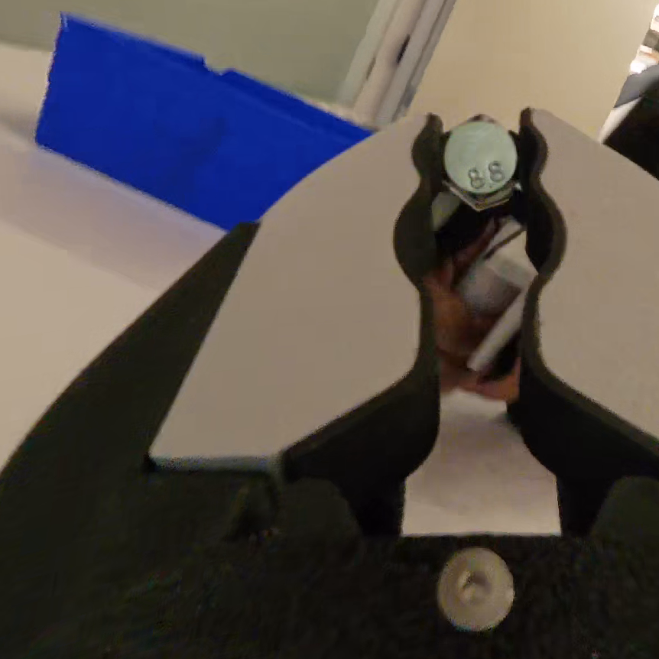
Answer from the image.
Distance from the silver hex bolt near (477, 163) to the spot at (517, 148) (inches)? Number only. 0.3
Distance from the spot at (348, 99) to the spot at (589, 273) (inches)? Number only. 85.8
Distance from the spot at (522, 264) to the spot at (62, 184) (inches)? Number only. 13.4
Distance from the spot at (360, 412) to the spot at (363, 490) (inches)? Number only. 0.4
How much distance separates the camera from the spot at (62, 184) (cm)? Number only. 45.9
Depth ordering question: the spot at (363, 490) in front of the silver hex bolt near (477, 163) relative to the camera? yep
